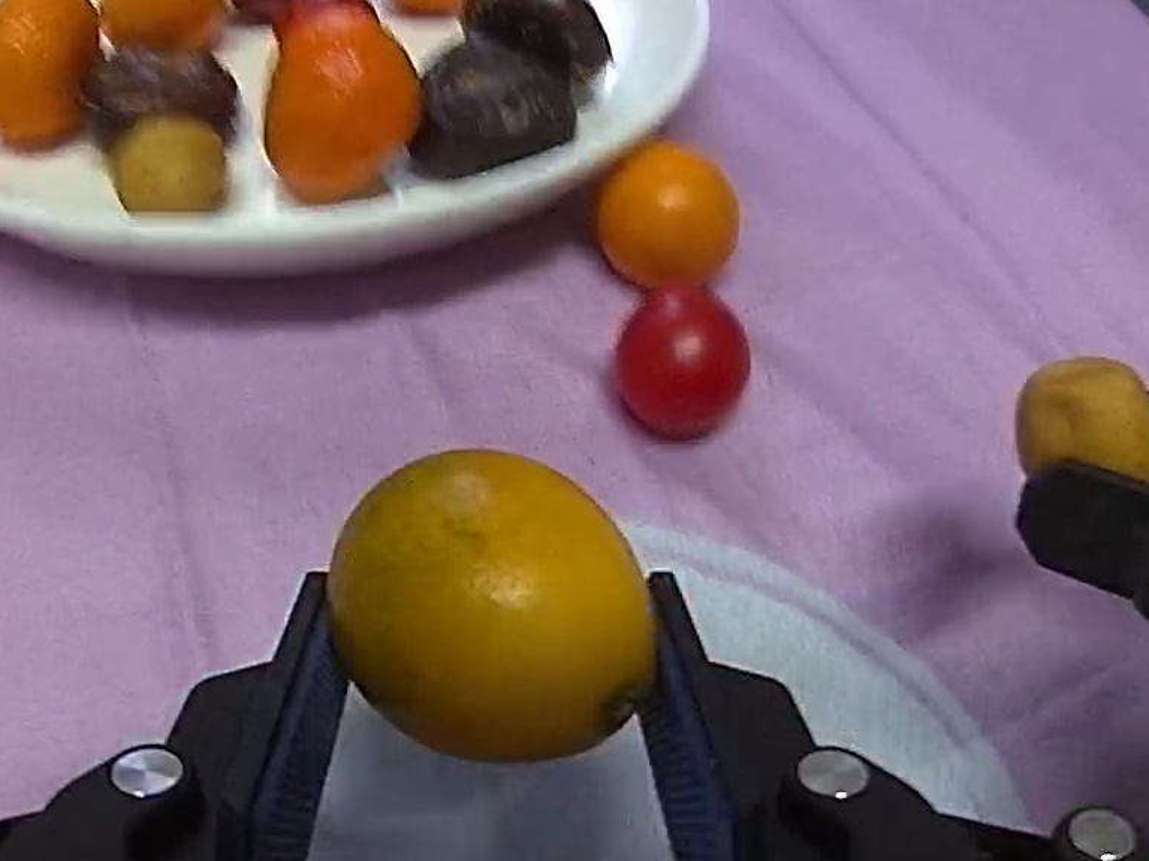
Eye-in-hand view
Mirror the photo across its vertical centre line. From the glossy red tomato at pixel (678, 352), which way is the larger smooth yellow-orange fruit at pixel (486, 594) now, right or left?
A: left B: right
B: right

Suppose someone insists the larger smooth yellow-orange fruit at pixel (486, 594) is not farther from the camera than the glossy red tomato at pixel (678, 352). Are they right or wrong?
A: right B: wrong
A: right

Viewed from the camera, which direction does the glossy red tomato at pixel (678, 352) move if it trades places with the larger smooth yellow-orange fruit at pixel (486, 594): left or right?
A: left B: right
A: left

